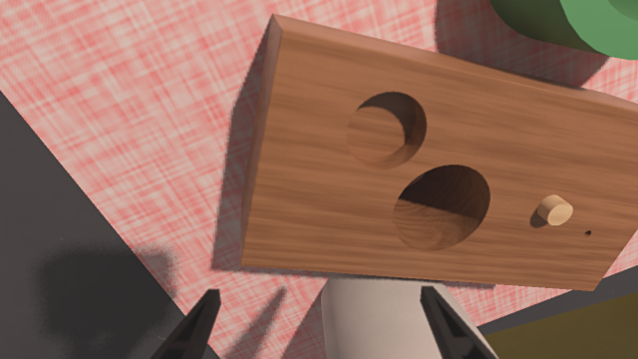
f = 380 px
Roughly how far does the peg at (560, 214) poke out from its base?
0.7 centimeters.
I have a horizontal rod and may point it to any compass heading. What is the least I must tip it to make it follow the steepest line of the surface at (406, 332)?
87°.
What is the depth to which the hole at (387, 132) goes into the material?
1.1 centimeters.
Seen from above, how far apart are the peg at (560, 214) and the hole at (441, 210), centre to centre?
5.1 centimeters.
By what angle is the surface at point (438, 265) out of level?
0°.
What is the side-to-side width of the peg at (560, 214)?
1.1 centimeters.
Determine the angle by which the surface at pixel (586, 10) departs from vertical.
90°.
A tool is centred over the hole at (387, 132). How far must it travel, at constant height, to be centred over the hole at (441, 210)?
4.6 centimeters.
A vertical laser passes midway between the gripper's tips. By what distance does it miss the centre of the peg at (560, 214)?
11.0 centimeters.
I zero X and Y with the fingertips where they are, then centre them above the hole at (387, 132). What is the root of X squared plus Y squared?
4.6 centimeters.
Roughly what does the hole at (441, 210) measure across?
4.3 centimeters.
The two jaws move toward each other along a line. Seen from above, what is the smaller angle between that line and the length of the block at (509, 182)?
14°.
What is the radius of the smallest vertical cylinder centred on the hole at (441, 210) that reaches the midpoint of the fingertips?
5.9 centimeters.
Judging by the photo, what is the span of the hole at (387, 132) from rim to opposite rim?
3.1 centimeters.
